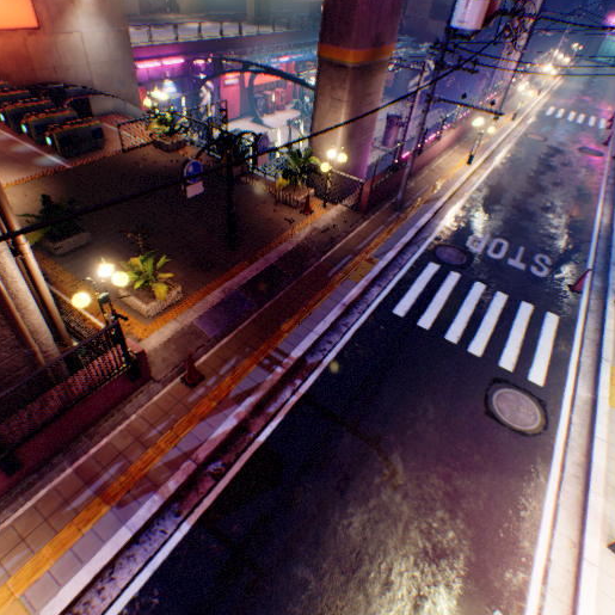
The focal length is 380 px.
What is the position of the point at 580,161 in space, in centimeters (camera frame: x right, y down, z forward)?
(1588, -852, 2200)

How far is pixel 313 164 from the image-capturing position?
46.1ft

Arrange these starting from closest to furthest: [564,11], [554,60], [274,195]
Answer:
[274,195] < [554,60] < [564,11]

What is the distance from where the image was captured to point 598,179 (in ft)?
66.3

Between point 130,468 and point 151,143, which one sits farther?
point 151,143

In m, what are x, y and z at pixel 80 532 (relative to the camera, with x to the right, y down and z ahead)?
(-3.60, 3.54, 6.19)

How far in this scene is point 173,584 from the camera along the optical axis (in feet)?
19.8

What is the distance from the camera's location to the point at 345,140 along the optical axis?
1392 centimetres

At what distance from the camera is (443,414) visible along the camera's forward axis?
28.6 ft

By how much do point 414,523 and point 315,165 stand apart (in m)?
11.6

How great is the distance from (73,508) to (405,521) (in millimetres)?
5667

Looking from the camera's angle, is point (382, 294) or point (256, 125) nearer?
point (382, 294)

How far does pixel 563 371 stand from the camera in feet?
32.9

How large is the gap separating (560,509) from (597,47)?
71754 mm

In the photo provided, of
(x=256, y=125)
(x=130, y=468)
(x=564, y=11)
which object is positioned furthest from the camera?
(x=564, y=11)

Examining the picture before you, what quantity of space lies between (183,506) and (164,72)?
32.9 meters

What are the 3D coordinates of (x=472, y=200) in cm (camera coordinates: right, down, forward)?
(734, -483, 1689)

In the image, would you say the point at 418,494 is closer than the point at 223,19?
Yes

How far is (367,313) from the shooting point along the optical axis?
35.6ft

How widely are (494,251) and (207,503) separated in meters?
12.4

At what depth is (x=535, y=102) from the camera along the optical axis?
31125mm

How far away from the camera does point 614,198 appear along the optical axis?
1825 cm

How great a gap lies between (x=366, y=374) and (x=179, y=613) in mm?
5600
